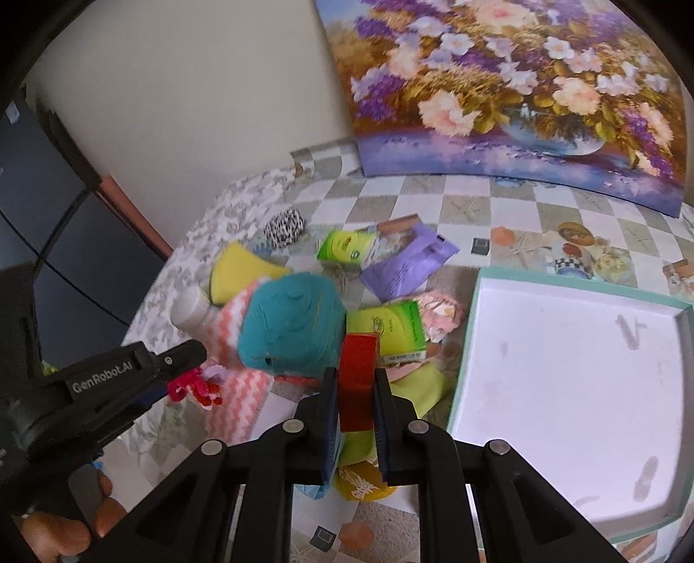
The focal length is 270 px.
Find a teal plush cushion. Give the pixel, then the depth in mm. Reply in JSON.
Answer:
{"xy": [290, 326], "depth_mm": 193}

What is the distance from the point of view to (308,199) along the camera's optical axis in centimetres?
44.8

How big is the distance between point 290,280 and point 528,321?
0.720 feet

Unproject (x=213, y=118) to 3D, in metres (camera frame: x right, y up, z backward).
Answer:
(-0.363, 0.489, -0.502)

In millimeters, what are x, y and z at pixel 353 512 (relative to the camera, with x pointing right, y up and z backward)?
(2, -179, -180)

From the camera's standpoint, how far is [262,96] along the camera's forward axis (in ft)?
1.408

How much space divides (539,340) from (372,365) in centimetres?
18.2

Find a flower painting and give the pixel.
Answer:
[512, 87]

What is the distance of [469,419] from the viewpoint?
0.190 metres

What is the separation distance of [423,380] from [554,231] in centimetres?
24.2

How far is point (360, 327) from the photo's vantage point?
222 millimetres

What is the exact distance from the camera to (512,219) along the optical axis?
0.275 meters

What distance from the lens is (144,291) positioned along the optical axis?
115.9 centimetres

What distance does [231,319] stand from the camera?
214mm

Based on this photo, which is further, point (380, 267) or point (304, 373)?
point (380, 267)

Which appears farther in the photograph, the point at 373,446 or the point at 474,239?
the point at 474,239

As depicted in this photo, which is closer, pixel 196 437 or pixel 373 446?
pixel 373 446

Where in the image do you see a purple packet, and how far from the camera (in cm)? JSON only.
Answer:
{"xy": [407, 264], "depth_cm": 26.1}

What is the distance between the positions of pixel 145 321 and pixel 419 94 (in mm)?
678

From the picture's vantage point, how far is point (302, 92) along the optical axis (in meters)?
0.407

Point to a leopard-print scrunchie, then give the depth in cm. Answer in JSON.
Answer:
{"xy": [284, 228], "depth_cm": 35.1}
